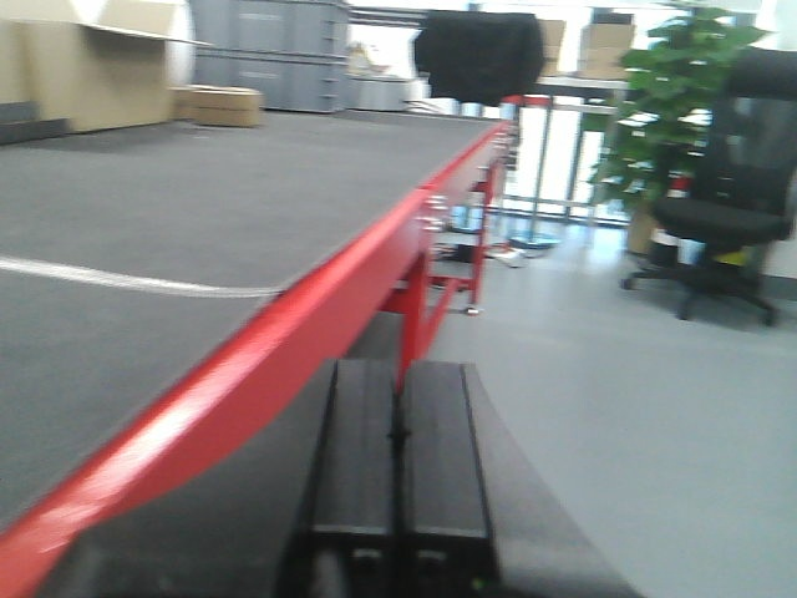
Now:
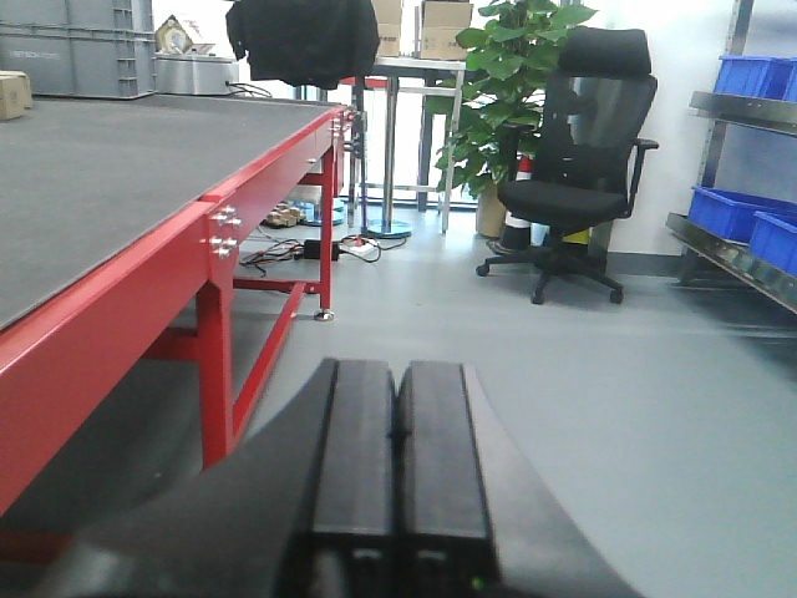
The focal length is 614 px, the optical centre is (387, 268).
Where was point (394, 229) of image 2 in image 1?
[538, 240]
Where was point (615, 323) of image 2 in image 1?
[768, 350]
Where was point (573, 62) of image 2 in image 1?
[741, 83]
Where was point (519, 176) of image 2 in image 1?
[674, 194]
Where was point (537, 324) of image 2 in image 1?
[680, 338]
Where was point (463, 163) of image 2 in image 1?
[614, 180]
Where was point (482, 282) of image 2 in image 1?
[625, 294]
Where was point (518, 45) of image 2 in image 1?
[683, 65]
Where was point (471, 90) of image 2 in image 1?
[629, 108]
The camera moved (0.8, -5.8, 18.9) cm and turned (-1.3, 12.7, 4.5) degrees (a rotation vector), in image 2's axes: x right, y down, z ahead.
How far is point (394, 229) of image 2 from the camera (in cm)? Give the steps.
Match in image 1: (538, 240)
Lens distortion: small
With the camera's turn undone = (538, 240) rotated by (1.3, -12.7, -4.5) degrees = (396, 221)
Parallax in y = 221 - 229 = -8 px, too small to triangulate
Depth by eye ≈ 361.9 cm
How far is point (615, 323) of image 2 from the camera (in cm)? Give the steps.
Match in image 1: (768, 350)
Lens distortion: small
With the camera's turn undone = (768, 350) rotated by (1.3, -12.7, -4.5) degrees = (603, 306)
Parallax in y = 306 - 323 = -17 px
Pixels from centre = 306 - 268 = 38 px
Depth = (focal length · move down - pixels from centre · move ahead) / parallax = (614 · (-5.8) - 38 · 18.9) / (-17) = (-3561.2 - 718.2) / (-17) = -4279.4 / (-17) = 251.7 cm
